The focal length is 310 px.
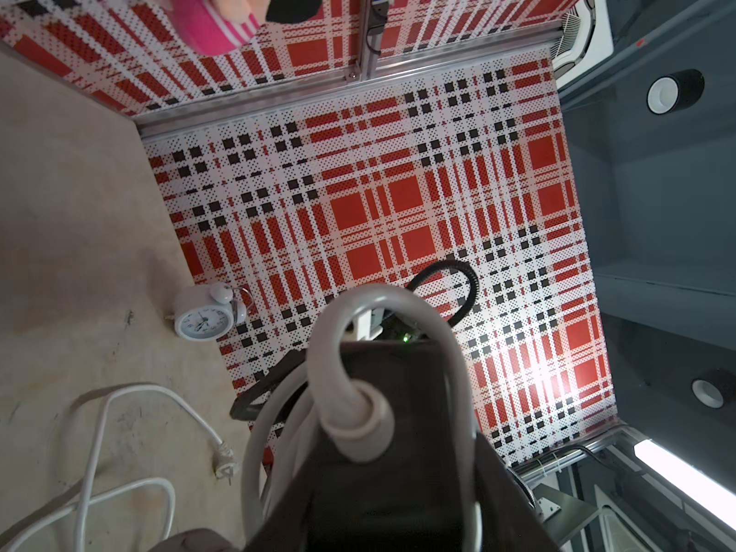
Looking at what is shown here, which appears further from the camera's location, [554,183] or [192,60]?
[554,183]

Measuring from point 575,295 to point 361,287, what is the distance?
0.916m

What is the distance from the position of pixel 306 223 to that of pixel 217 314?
27.8cm

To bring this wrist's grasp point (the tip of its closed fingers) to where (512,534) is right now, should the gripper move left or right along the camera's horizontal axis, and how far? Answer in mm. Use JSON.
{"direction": "right", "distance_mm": 17}

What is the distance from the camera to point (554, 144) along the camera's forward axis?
0.755 m

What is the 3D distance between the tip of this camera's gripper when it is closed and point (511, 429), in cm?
89.5

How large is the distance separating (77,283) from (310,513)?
0.453 meters

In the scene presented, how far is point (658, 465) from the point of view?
691 millimetres

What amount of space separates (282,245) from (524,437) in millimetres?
801

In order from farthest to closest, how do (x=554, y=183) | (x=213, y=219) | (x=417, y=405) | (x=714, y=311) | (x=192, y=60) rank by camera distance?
(x=714, y=311), (x=554, y=183), (x=213, y=219), (x=192, y=60), (x=417, y=405)

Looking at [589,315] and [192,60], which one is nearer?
[192,60]

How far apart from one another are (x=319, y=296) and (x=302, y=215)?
0.593ft

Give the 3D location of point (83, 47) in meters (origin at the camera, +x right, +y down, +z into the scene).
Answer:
(-0.392, -0.298, 0.474)

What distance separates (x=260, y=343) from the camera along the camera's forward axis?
75.6 cm

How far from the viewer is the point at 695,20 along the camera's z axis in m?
1.443

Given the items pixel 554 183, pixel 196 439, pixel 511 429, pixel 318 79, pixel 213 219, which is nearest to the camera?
pixel 196 439

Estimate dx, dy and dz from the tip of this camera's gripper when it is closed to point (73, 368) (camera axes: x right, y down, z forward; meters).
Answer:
(-0.313, 0.040, 0.263)

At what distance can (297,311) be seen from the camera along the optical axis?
75.3 centimetres

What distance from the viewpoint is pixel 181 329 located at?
1.734ft

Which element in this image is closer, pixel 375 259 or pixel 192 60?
pixel 192 60

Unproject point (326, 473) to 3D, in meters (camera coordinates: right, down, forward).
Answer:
(-0.009, 0.042, 0.073)

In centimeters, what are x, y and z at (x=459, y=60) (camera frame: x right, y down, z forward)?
(21.6, -47.4, 70.2)

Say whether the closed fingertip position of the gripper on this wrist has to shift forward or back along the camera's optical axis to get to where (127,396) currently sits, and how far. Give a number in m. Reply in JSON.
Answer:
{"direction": "forward", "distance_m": 0.319}

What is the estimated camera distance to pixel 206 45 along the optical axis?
34.3 centimetres

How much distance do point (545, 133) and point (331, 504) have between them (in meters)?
0.913

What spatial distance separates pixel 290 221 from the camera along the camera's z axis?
0.729 meters

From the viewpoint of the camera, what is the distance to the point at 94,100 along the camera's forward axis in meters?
0.536
